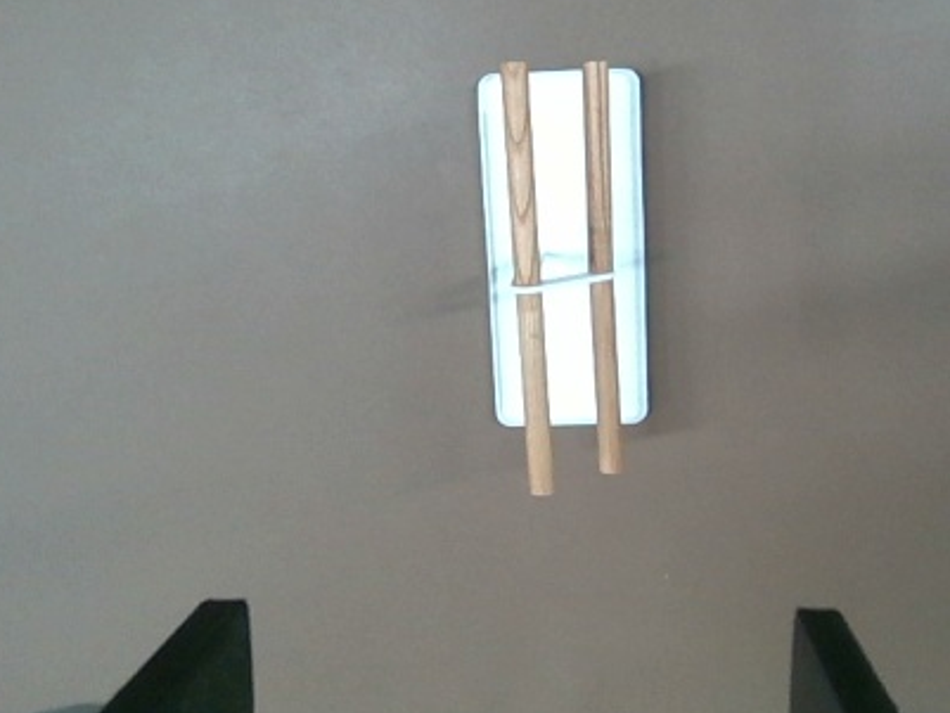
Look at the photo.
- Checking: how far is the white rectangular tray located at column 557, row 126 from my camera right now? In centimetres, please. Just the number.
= 60
